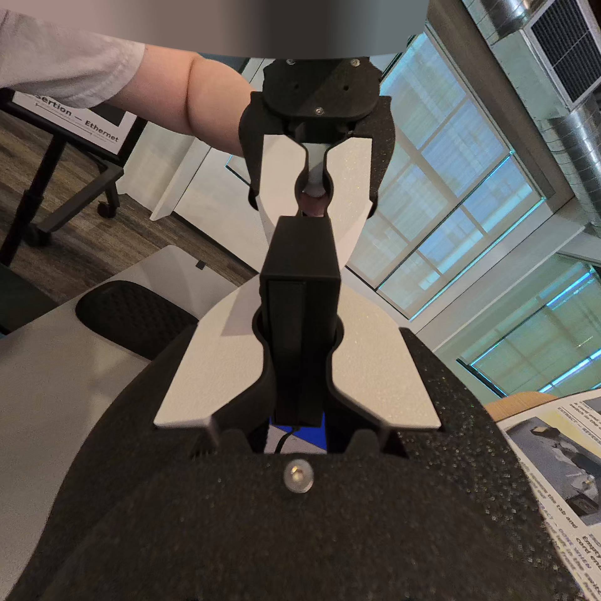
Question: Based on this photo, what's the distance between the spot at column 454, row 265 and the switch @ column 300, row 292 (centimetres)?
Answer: 380.6 cm

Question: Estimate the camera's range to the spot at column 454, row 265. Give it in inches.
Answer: 129.1 in

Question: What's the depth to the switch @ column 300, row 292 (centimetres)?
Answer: 7.4 cm

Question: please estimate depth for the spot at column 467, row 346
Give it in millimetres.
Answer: 3281 mm

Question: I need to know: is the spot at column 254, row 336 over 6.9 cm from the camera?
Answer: yes

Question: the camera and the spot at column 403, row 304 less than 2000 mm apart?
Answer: no

